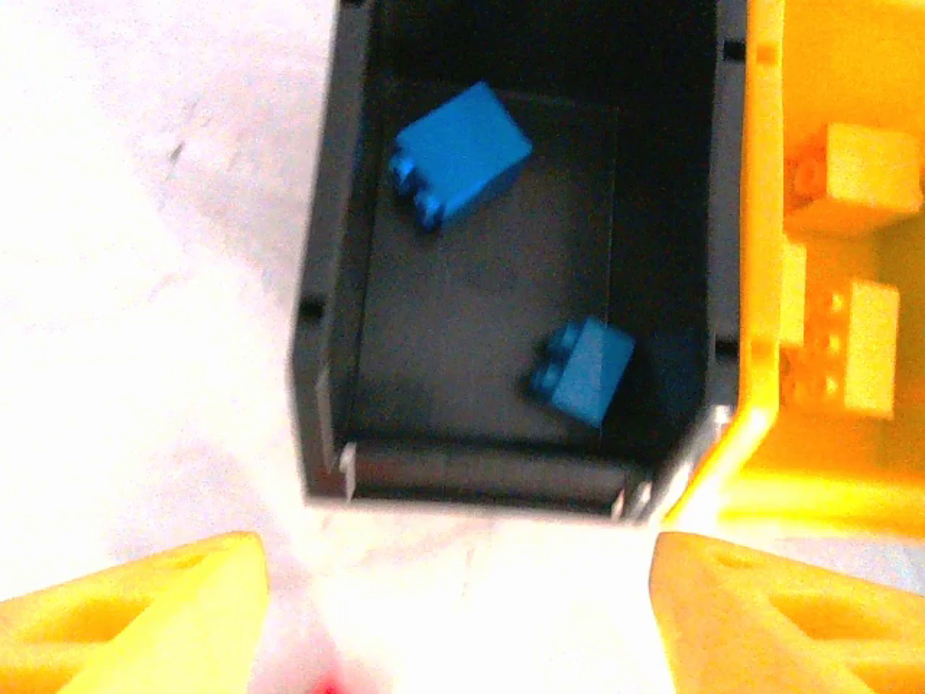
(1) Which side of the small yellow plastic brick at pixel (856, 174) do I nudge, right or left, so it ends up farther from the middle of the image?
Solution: Left.
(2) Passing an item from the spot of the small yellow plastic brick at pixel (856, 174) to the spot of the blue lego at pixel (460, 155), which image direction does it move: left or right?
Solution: Left.
